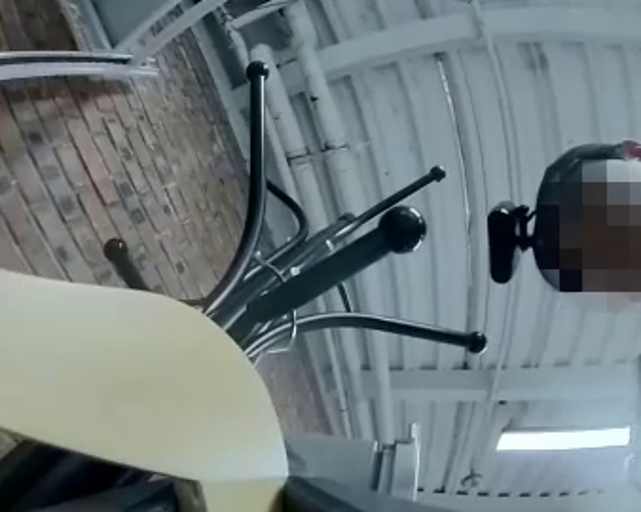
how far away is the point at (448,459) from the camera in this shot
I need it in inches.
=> 91.5in.
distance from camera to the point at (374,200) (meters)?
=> 1.675m.
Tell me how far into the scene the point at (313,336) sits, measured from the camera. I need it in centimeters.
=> 170.9cm.
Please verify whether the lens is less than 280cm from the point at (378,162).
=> Yep.
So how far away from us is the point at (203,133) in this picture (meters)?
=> 1.068m.
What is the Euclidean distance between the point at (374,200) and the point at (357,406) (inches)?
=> 51.6in.
